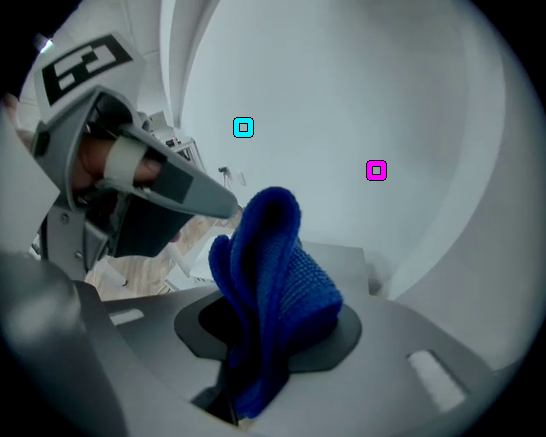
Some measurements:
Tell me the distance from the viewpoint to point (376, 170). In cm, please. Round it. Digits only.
20
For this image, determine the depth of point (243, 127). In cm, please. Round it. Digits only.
48
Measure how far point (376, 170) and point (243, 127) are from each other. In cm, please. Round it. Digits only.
52
